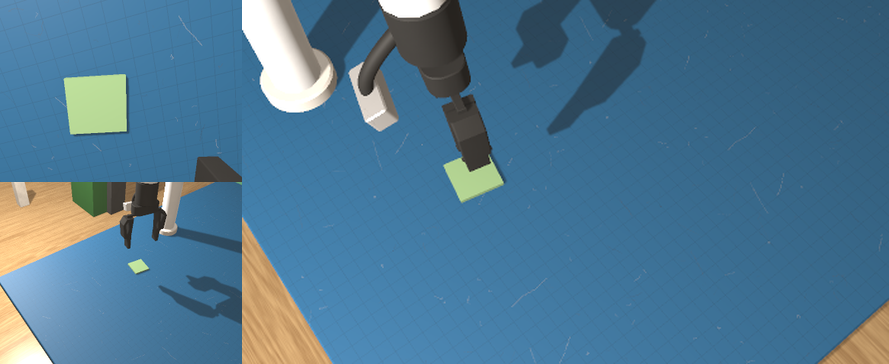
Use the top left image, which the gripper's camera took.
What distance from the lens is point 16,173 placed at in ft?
0.683

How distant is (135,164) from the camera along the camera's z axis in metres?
0.220

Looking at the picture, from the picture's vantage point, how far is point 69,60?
0.183 meters

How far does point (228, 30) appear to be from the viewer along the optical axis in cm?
19.2

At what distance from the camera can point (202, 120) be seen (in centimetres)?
21.3

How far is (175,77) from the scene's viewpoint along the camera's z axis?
198 mm

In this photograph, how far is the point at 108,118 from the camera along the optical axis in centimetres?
19.7

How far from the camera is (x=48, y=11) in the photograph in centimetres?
17.1

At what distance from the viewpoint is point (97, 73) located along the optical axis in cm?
18.9
